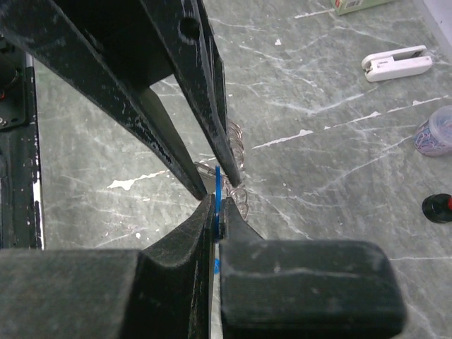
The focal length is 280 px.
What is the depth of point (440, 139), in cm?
38.0
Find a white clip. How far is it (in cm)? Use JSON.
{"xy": [408, 61], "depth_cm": 44.2}
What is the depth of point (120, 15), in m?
0.106
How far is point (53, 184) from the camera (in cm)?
42.7
